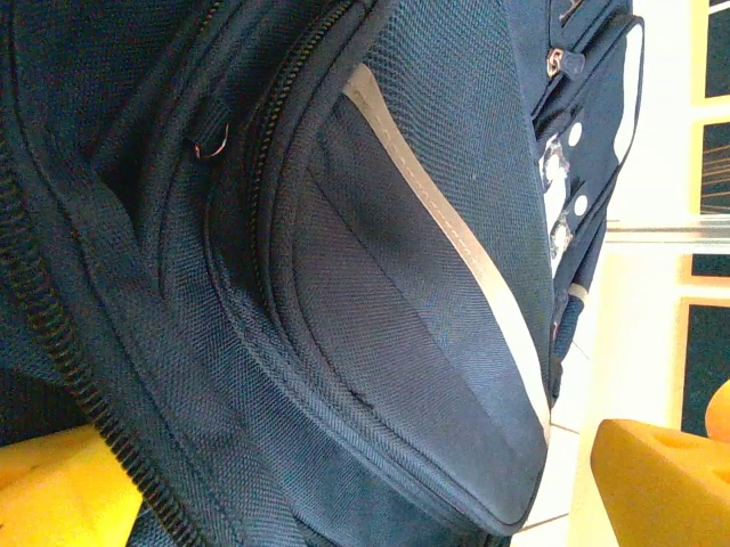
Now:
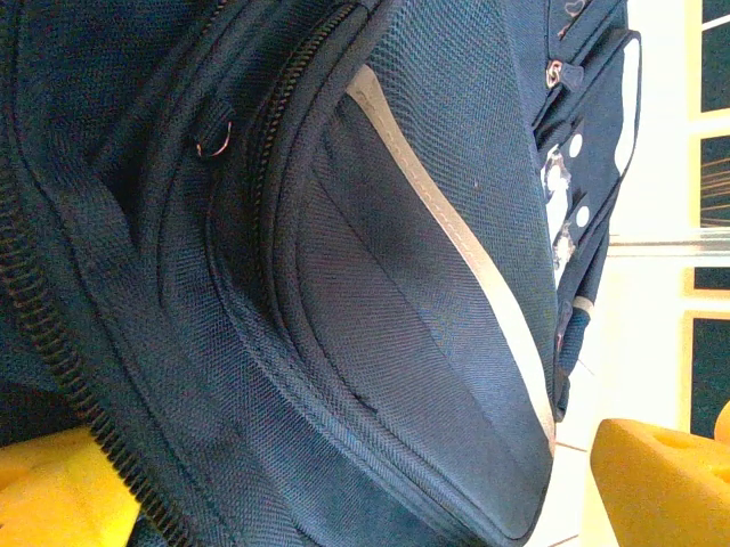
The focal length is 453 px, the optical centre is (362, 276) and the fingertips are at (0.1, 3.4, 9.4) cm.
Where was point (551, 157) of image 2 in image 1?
[550, 147]
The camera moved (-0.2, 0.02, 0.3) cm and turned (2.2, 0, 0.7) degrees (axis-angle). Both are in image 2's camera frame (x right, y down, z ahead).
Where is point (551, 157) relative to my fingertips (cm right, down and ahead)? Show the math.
Match in image 1: (550, 147)
Lens distortion: small
With the camera's turn undone = (550, 147) rotated by (-2.2, 0, -0.7) degrees = (547, 163)
Parallax in y = 163 - 157 = 6 px, too small to triangulate
Estimated depth ≈ 25.6 cm
Right of the camera = (x - centre x) · depth / focal length = (551 - 362) · 25.6 / 453 = 10.7 cm
Down from the camera = (y - centre y) · depth / focal length = (157 - 276) · 25.6 / 453 = -6.7 cm
Offset = (right, down, depth) - fingertips = (10.7, -6.7, 25.6) - (0.1, 3.4, 9.4) = (10.6, -10.1, 16.2) cm
Between the fingers? no
